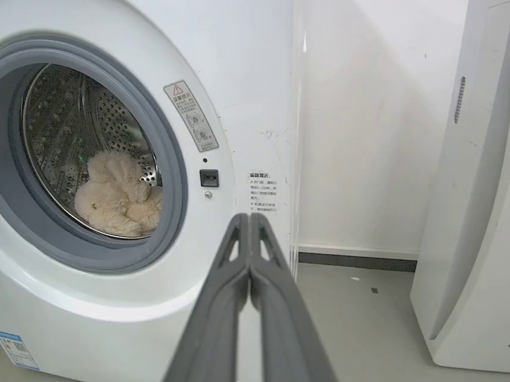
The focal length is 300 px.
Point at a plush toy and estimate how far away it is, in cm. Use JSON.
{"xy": [117, 200], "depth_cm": 57.9}
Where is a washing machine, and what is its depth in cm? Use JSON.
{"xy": [20, 115], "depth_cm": 47.1}
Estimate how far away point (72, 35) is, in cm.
32.6
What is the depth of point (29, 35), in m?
0.34
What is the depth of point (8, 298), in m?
0.53
